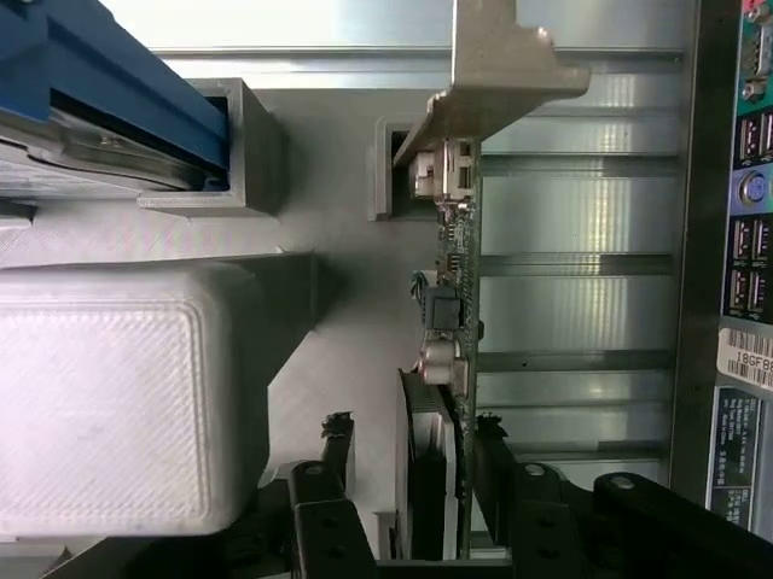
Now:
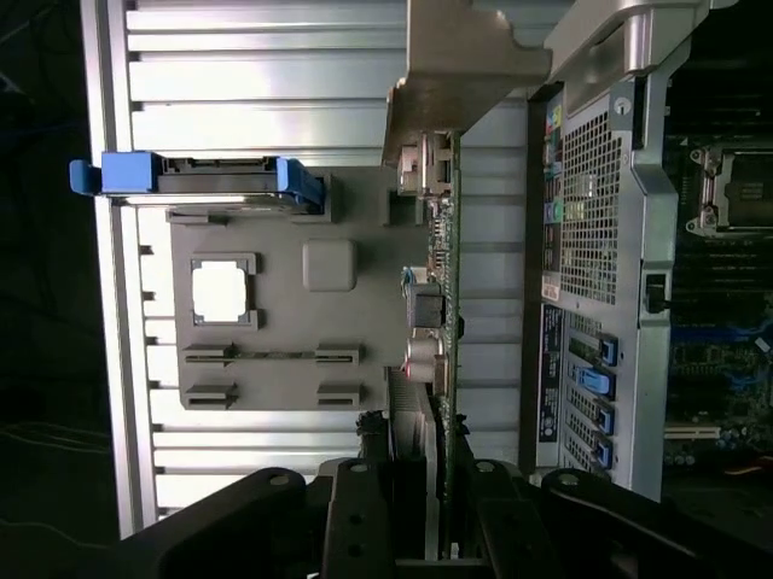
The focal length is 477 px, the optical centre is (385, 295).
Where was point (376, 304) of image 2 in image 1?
[360, 386]
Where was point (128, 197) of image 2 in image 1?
out of view
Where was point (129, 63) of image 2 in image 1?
out of view
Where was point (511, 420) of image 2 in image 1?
out of view
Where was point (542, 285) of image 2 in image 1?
[721, 348]
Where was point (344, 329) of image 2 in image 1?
[295, 439]
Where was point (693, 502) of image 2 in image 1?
out of view
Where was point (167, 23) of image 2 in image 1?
out of view
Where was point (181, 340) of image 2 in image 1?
out of view
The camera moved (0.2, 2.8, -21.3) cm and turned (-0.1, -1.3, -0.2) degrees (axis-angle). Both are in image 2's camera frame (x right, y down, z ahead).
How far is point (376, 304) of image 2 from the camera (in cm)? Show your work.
Same point in image 1: (360, 386)
Lens distortion: small
With the camera's turn undone = (360, 386) rotated by (0.1, 1.3, 0.2) degrees = (371, 385)
Shift in y = 385 - 304 = 81 px
Pixels from centre = 385 - 295 = 90 px
Depth = (focal length * move down - pixels from centre * move ahead) / shift = (477 * 2.8 - 90 * (-21.3)) / 81 = (1335.6 - (-1917)) / 81 = 3252.6 / 81 = 40.2 cm
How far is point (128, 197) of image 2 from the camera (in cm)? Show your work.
Same point in image 1: out of view, so can't triangulate
Estimated depth ~ 25.2 cm
